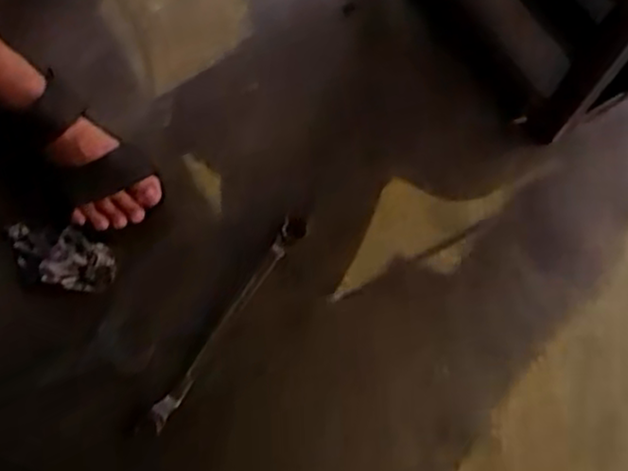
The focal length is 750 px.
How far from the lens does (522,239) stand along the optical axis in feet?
2.63

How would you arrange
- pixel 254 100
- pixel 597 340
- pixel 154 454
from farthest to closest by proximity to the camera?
pixel 254 100
pixel 597 340
pixel 154 454

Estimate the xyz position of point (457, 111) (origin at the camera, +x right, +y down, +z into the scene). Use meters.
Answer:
(0.163, -0.142, 0.866)

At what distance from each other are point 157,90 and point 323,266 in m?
0.29

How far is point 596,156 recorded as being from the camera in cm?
85.1

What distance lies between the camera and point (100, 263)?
76.5cm

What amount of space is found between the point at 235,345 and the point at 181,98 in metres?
0.30

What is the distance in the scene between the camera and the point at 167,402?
737 mm

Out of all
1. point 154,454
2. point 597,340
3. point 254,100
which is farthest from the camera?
point 254,100

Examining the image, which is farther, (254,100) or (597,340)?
(254,100)

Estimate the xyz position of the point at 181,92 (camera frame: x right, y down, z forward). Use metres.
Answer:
(-0.155, -0.167, 0.870)

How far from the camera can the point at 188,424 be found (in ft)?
2.37

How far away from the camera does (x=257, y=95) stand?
2.847ft

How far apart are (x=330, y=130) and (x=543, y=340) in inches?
12.56

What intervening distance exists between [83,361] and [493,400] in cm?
41.6

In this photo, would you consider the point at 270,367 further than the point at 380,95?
No

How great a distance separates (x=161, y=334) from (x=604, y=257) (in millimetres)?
470

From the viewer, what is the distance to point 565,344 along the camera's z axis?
775mm

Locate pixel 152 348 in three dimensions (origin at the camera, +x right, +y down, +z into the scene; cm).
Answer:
(-16.6, 11.6, 76.4)

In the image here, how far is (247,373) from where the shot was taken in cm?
74.3

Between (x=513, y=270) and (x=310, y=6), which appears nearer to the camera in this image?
(x=513, y=270)

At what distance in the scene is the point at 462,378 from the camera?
75.9 centimetres

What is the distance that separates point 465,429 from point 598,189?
303 mm
